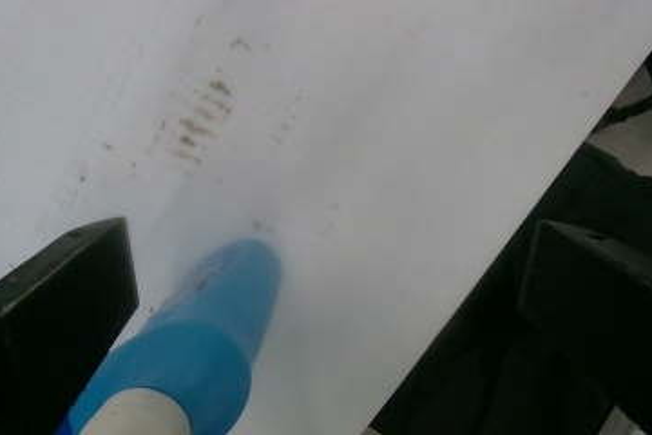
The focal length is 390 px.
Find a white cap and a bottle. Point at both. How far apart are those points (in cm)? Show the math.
White cap: pixel (140, 412), depth ≈ 11.5 cm
Bottle: pixel (169, 383), depth ≈ 12.9 cm
Gap in the image plane ≈ 0.5 cm
Depth gap = 12.9 - 11.5 = 1.4 cm
Total distance = sqrt(gap in the image plane^2 + depth gap^2) = sqrt(0.5^2 + 1.4^2) = 1.5 cm
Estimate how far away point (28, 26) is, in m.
0.283
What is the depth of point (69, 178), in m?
0.298
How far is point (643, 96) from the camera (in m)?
0.862
